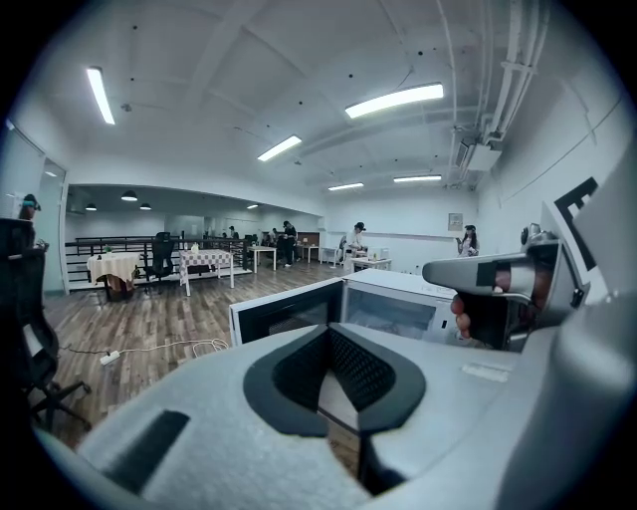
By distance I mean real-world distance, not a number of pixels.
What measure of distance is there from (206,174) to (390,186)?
18.223 feet

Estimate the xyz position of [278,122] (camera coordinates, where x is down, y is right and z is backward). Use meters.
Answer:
(-2.778, -0.956, -2.547)

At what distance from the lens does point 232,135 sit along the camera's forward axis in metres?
2.740

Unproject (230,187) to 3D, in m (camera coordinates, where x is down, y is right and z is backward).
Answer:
(-1.699, -2.444, -3.431)

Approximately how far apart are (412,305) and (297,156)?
434.8 centimetres

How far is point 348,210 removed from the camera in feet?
19.137

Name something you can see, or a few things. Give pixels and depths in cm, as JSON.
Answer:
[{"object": "door", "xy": [287, 314], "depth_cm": 33.2}]

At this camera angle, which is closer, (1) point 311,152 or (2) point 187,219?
(1) point 311,152

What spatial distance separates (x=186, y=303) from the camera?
189.4cm

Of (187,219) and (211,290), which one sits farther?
(187,219)

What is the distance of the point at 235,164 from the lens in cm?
337.5

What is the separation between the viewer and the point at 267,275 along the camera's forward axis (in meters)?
4.137

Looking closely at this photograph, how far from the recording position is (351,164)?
4.086m

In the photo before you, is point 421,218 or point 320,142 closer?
point 320,142

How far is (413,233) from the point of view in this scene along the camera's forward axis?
4566 mm

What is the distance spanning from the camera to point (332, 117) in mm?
2383

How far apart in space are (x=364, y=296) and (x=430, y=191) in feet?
17.146

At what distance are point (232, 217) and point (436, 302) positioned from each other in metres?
6.576
